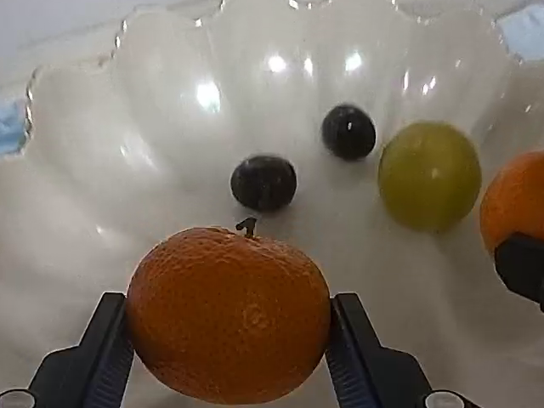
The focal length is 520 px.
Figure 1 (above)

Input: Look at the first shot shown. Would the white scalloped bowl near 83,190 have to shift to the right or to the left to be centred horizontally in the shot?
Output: right
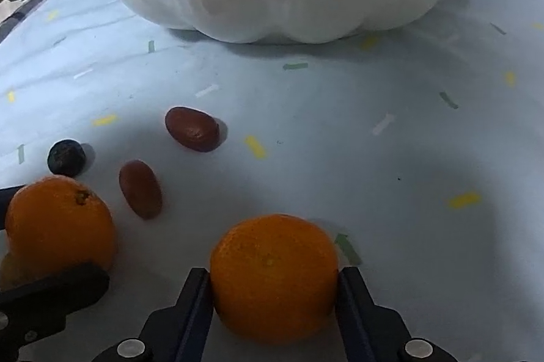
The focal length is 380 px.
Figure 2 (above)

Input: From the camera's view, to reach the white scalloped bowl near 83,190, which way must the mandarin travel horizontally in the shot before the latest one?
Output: left
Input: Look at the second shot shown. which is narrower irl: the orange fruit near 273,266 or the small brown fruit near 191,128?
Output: small brown fruit
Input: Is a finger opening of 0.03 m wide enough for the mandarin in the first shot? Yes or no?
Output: no
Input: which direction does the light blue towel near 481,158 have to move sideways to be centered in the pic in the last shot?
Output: left
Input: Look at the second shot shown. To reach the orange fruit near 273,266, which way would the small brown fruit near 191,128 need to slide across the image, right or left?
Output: right
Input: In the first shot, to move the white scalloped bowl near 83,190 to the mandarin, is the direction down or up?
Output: down
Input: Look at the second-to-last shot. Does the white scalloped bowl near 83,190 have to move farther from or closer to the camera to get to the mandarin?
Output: closer
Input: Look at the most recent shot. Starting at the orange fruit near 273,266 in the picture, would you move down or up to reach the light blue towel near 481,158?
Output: up
